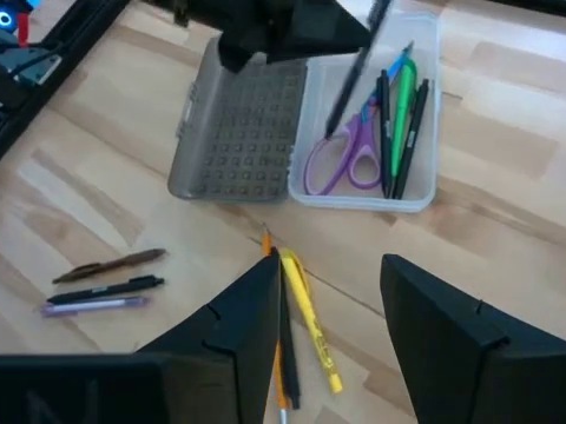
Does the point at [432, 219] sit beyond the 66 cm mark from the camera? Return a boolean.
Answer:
false
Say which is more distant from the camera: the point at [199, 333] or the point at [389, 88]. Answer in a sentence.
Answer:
Of the point at [199, 333] and the point at [389, 88], the more remote from the camera is the point at [389, 88].
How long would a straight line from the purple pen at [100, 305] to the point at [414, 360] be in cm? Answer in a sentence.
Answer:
A straight line from the purple pen at [100, 305] to the point at [414, 360] would be 40.5 cm long.
